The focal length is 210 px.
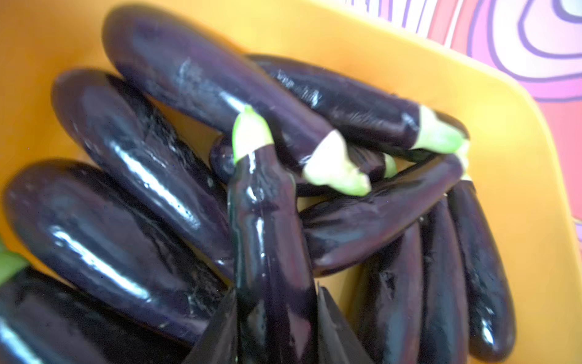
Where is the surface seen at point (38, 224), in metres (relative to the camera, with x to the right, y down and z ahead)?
(-0.102, 0.016, 0.077)

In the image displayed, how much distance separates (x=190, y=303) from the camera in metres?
0.092

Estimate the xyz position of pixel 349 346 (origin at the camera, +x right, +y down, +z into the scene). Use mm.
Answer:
(17, 46, 63)

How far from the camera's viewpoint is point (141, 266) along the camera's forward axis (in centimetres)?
8.8

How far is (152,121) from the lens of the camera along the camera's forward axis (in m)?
0.108

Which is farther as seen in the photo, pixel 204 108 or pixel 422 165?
pixel 422 165

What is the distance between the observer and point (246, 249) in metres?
0.087

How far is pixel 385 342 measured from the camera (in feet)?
0.373

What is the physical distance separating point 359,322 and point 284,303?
2.83 inches

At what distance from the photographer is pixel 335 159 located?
11.2 cm

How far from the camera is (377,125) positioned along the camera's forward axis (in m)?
0.134

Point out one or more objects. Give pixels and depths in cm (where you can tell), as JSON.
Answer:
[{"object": "yellow bin", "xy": [505, 156]}, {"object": "eggplant", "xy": [269, 253], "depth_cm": 8.5}]

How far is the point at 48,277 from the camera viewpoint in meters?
0.086

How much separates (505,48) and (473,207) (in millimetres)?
169

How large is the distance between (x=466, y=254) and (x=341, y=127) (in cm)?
11.8

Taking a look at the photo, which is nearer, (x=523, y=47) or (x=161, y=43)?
(x=161, y=43)

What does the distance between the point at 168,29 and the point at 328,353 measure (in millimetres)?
150

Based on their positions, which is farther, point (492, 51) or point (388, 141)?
point (492, 51)
